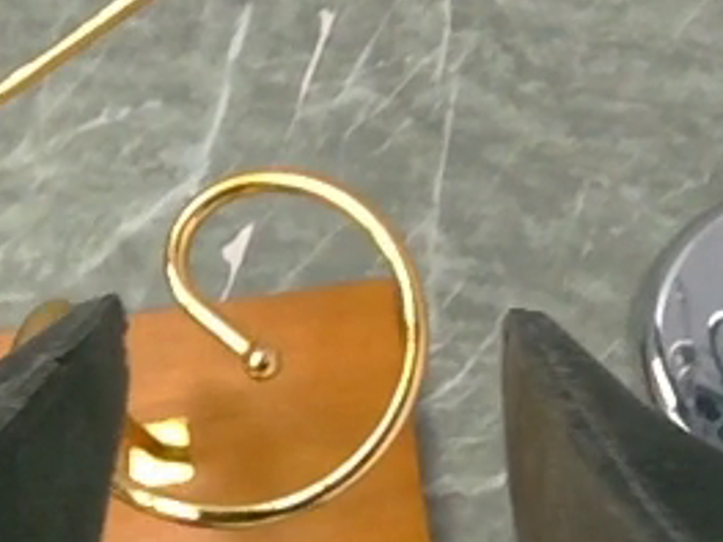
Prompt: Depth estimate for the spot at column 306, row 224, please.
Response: 0.545 m

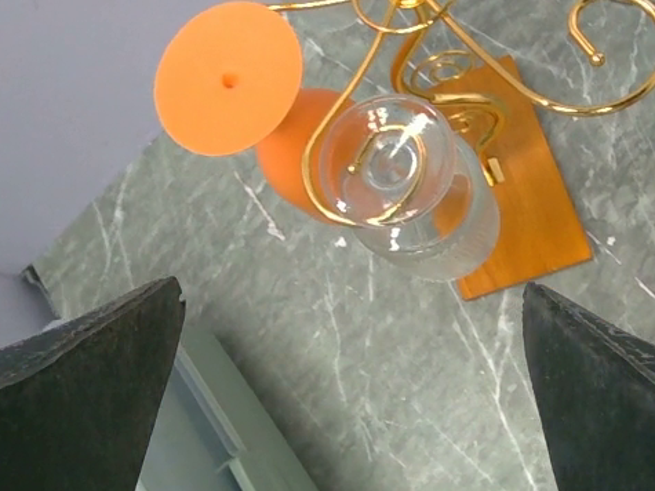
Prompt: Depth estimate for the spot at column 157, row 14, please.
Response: 0.624 m

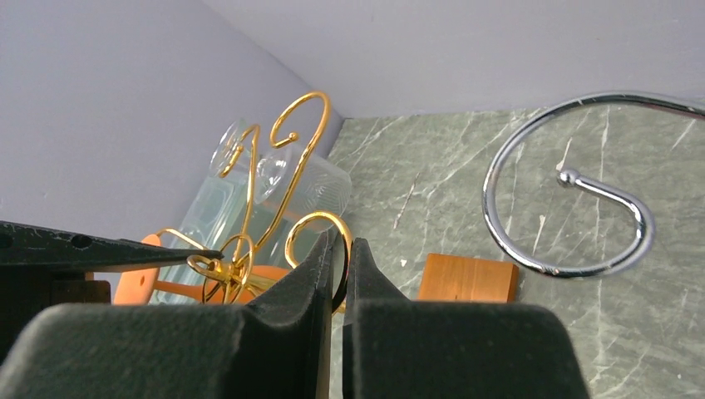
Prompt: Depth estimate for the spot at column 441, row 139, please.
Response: 0.612 m

